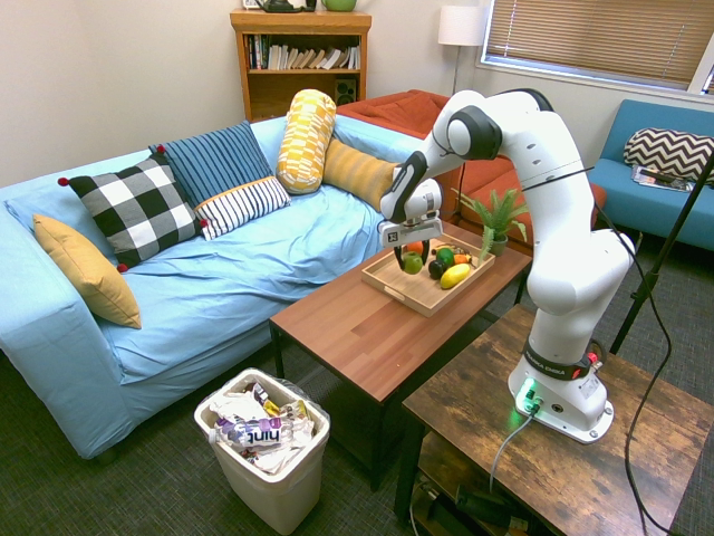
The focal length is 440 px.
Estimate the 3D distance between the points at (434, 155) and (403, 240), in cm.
39.8
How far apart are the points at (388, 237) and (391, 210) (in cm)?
19.1
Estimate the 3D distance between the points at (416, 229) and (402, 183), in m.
0.28
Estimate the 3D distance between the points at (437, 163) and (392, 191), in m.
0.17
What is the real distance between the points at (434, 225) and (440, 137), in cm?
41.7
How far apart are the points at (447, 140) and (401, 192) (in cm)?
19.9
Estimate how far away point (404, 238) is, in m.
1.38
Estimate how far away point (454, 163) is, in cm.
103.1
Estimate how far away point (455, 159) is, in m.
1.02
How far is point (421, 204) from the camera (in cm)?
119.9
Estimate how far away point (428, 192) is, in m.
1.20
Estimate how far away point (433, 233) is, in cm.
139.3
